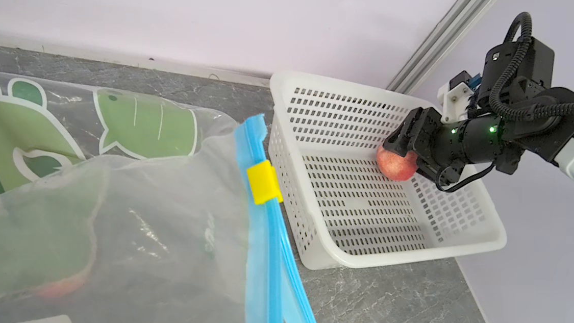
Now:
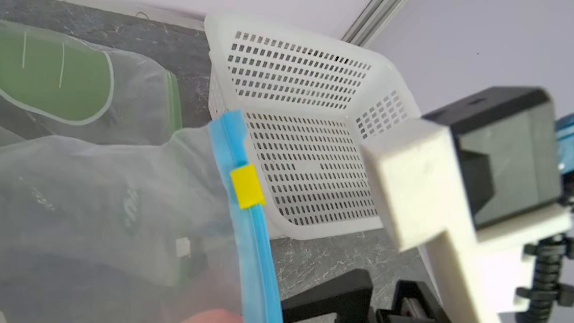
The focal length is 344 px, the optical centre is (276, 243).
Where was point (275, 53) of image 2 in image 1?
[328, 104]
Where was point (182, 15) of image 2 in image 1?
[249, 75]
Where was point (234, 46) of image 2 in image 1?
[293, 100]
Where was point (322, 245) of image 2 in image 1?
[371, 277]
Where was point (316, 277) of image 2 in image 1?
[366, 306]
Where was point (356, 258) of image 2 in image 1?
[404, 291]
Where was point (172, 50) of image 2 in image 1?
[238, 104]
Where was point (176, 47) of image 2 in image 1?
[242, 101]
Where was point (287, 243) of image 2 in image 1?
[337, 273]
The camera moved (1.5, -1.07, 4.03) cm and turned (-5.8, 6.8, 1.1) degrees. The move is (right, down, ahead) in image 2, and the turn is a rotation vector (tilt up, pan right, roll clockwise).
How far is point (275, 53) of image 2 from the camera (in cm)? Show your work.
Match in image 1: (328, 104)
Lens distortion: small, but non-square pixels can throw off triangulation
Depth by eye ≈ 45.5 cm
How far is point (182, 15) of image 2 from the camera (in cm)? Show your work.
Match in image 1: (249, 75)
Lens distortion: small, but non-square pixels can throw off triangulation
Depth by eye ≈ 51.1 cm
